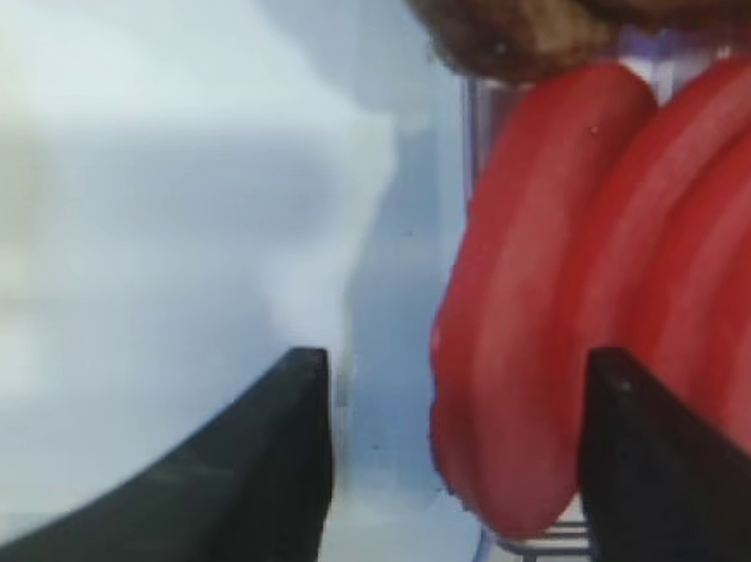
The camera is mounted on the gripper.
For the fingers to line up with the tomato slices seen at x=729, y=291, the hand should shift 4 centimetres to the right.
